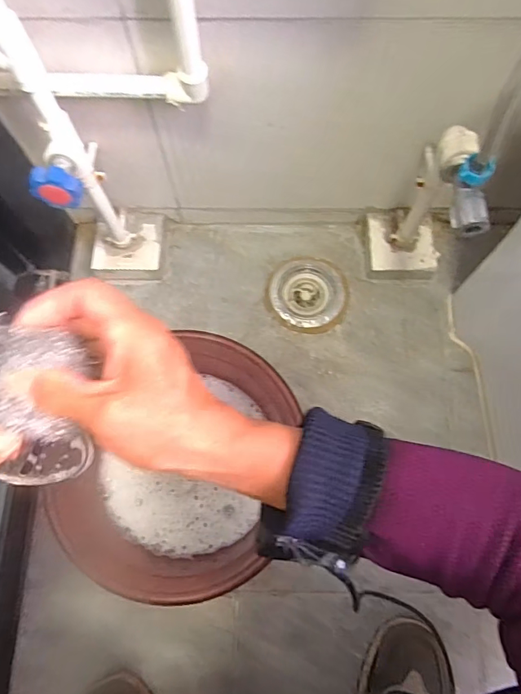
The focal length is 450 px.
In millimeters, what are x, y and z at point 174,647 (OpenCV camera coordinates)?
(-112, 390, 584)

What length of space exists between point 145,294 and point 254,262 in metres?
0.185

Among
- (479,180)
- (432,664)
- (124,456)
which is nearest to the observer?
(124,456)

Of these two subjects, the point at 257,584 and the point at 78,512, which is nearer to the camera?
the point at 78,512

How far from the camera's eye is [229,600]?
598mm

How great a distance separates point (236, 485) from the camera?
0.260 m

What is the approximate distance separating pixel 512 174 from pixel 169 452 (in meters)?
0.670

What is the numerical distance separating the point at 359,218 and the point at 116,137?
0.389 metres

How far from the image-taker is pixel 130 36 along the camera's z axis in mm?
453

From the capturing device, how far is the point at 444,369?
69.5 cm

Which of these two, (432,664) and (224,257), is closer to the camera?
(432,664)

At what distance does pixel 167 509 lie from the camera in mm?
619

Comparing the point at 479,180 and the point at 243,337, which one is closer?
the point at 479,180

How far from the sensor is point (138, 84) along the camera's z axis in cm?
46.9

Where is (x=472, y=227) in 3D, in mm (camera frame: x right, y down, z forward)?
(215, -121, 460)

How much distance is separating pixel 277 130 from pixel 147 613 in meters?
0.660

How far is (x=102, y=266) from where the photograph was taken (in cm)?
70.3

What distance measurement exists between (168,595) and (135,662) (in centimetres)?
14.2

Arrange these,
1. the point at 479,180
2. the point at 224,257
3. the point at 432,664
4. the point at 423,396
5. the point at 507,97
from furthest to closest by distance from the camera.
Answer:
the point at 224,257, the point at 423,396, the point at 432,664, the point at 479,180, the point at 507,97

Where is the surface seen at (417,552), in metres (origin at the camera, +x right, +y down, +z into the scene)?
(0.089, 0.117, 0.258)

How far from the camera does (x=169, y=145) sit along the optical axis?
1.943ft

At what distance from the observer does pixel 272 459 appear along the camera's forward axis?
10.36 inches

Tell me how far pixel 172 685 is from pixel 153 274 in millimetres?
576
